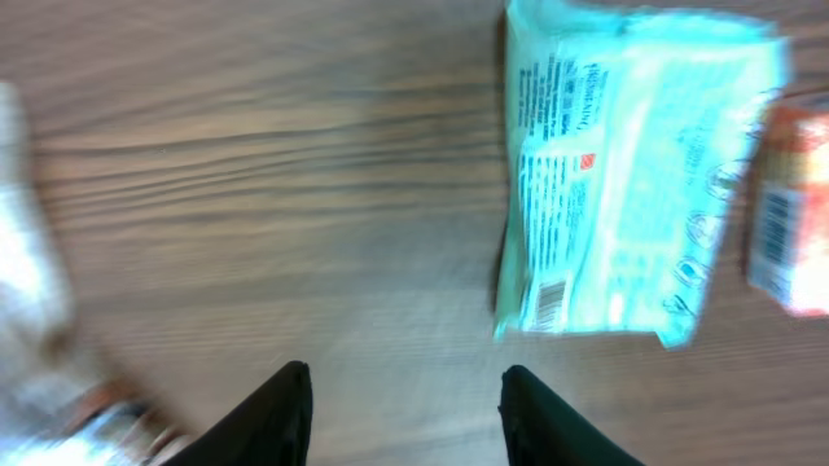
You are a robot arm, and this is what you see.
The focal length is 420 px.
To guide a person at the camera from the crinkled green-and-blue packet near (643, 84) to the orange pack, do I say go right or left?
right
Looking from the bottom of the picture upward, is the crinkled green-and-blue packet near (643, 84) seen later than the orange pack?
yes
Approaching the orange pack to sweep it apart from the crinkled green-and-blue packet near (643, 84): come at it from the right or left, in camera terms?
left
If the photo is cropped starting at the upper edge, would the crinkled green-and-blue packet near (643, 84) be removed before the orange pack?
yes
